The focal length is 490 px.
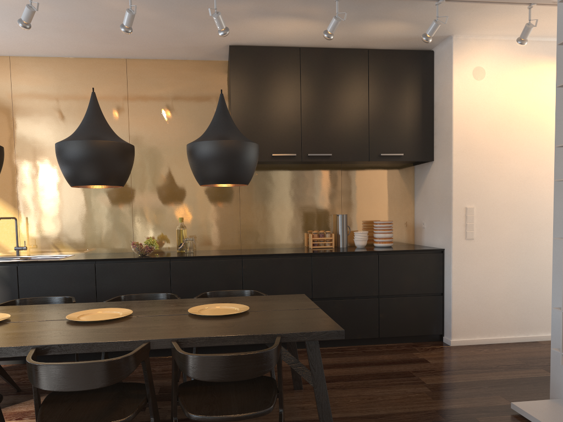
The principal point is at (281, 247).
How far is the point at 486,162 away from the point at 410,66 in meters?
1.17

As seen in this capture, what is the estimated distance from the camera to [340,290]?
446 cm

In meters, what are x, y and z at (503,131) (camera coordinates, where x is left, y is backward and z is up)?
(-2.02, -4.41, 1.05)

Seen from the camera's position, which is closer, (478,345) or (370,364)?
(370,364)

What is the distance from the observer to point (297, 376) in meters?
3.42

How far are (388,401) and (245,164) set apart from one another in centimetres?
180

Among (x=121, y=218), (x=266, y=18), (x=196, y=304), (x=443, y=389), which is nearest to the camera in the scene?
(x=196, y=304)

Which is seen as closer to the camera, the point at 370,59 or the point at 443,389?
the point at 443,389

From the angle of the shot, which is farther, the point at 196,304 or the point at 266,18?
the point at 266,18

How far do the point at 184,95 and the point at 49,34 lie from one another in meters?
1.27

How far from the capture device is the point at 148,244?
440 cm

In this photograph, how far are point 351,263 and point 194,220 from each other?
1651mm

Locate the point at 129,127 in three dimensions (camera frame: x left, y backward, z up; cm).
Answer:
(150, -480, 119)

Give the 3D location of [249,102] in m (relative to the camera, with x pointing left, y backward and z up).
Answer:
(0.29, -4.47, 1.33)

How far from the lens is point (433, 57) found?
467 centimetres

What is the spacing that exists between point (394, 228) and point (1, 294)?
3785 mm

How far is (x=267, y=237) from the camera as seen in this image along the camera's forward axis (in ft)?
16.6

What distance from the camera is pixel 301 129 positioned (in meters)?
4.54

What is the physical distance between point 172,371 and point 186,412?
0.20m

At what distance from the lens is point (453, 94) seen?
4.33 metres

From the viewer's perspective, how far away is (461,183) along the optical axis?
4.39 meters

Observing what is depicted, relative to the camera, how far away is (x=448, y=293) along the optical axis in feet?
14.8

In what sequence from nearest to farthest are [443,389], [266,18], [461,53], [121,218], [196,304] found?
1. [196,304]
2. [443,389]
3. [266,18]
4. [461,53]
5. [121,218]
